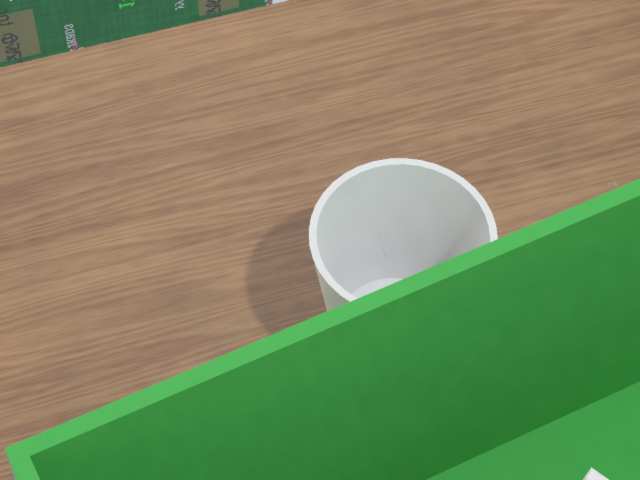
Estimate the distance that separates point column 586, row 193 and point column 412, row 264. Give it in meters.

Approx. 0.099m

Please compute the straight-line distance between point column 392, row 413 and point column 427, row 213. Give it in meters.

Approx. 0.119m

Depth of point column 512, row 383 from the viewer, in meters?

Approx. 0.685m

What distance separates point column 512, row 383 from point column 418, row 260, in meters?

Approx. 0.099m

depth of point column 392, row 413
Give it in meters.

Approx. 0.653m

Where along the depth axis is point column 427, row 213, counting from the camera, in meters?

Approx. 0.741m

